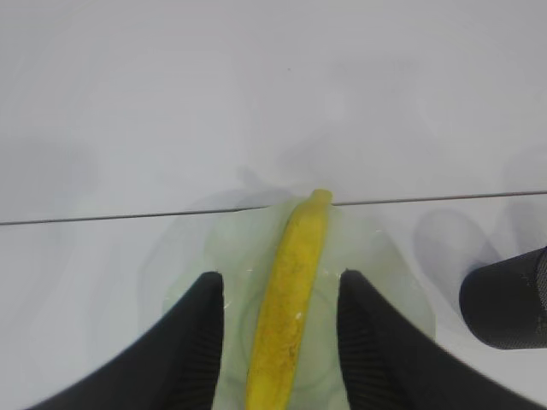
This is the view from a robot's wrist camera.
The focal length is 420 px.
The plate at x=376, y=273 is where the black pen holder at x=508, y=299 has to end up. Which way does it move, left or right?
left
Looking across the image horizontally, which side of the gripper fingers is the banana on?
right
